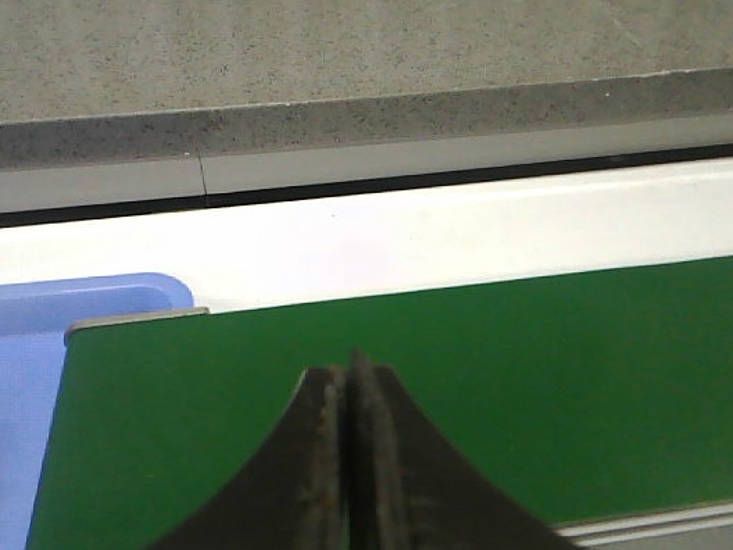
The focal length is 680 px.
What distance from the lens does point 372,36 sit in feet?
1.912

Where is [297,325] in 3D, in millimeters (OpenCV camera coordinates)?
(-39, 29, 384)

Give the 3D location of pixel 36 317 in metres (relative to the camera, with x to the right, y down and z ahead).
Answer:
(-0.223, 0.029, 0.458)

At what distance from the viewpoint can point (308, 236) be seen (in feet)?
1.767

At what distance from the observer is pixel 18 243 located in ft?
1.752

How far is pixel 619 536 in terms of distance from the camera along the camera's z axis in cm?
31.7

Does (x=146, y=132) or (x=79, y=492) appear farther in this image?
(x=146, y=132)

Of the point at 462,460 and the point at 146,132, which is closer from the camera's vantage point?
the point at 462,460

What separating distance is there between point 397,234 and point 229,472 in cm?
26.7

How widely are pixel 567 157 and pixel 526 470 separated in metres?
0.360

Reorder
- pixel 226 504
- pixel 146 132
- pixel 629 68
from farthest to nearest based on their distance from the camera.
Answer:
pixel 629 68, pixel 146 132, pixel 226 504

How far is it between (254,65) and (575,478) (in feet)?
1.295

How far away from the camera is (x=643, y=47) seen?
551mm

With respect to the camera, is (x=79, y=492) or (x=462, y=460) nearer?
(x=462, y=460)

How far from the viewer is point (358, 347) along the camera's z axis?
37.4 cm

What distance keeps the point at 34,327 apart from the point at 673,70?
0.516m

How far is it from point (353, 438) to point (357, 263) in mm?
407

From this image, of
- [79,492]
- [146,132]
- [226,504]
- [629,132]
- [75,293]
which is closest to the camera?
[226,504]

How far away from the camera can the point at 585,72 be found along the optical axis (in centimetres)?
53.8

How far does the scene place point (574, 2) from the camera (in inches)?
24.34

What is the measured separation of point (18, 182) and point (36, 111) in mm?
67

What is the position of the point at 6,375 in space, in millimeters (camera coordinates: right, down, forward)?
(-233, 65, 439)

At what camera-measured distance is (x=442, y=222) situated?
0.547 metres
